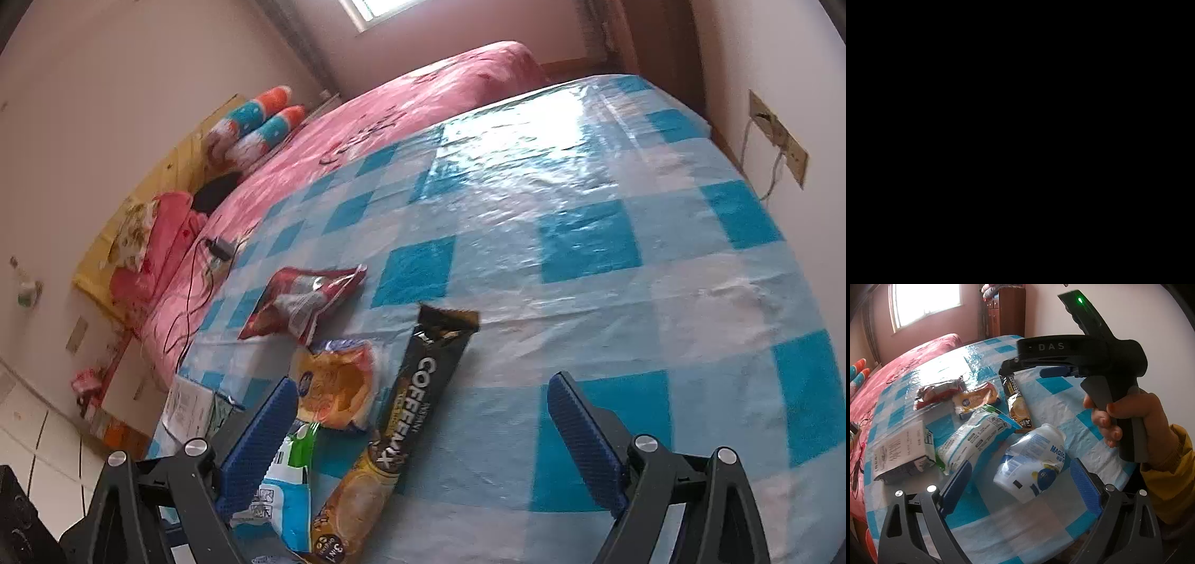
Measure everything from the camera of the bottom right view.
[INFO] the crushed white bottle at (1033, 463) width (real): 2.2 inches.
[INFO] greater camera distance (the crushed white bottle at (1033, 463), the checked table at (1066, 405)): The checked table.
